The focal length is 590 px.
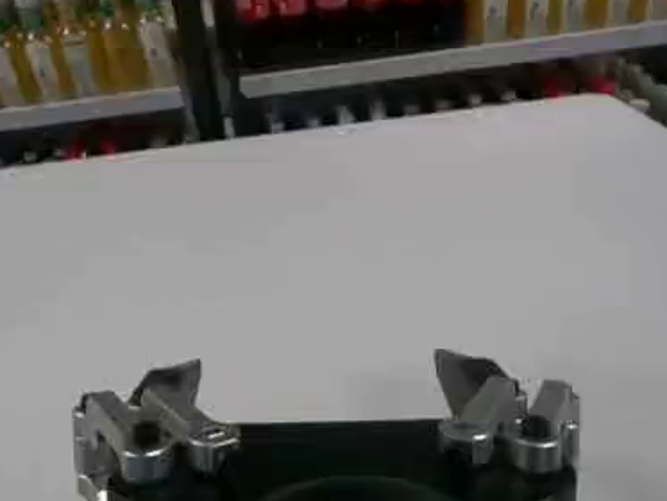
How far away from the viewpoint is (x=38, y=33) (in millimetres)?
1057

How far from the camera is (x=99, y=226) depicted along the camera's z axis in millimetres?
499

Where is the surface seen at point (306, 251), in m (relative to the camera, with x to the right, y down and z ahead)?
(-0.020, 0.001, 0.434)

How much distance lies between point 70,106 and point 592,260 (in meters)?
1.00

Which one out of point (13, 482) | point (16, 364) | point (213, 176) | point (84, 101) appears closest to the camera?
point (13, 482)

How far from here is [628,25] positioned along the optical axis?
43.29 inches

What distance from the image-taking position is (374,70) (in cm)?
110.9

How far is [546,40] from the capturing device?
1.09 metres

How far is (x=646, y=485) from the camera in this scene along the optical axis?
0.25 metres

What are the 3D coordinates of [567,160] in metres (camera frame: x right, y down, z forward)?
(0.204, -0.079, 0.524)

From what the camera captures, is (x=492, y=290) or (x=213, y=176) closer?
(x=492, y=290)

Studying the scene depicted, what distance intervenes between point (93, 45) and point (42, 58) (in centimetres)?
10.1

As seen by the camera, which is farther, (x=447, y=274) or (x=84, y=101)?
(x=84, y=101)

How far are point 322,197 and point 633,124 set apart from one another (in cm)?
31.4

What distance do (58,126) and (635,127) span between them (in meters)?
1.17

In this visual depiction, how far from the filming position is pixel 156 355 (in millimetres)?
348

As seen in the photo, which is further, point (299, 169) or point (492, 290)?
point (299, 169)

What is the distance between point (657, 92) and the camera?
4.002ft

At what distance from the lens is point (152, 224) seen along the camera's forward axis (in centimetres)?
49.3

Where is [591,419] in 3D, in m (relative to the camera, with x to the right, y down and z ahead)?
(0.120, 0.079, 0.282)

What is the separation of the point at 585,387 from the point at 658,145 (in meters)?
0.33

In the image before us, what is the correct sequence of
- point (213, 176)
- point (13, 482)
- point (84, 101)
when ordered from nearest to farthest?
point (13, 482), point (213, 176), point (84, 101)

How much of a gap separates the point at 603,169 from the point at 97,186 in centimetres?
46.4
